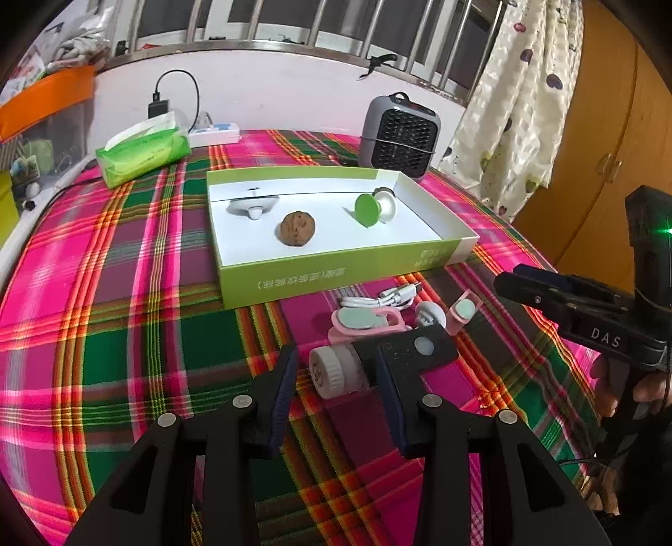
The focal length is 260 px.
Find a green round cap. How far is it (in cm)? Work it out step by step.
Position in the image: (367, 209)
Opposite edges: (367, 193), (367, 227)
Size in the image = 227 - 193 = 34 px
Actual size ≈ 3.3 cm
Depth = focal length · actual size / size in the image = 260 · 3.3 / 34 = 25.2 cm
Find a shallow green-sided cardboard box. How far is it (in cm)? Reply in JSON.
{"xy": [260, 270], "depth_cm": 13.9}
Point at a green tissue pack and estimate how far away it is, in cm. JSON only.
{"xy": [141, 154], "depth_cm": 23.9}
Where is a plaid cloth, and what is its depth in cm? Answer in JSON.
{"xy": [117, 332], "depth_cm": 11.9}
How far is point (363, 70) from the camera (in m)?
0.470
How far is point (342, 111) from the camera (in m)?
0.542
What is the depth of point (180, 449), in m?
0.054
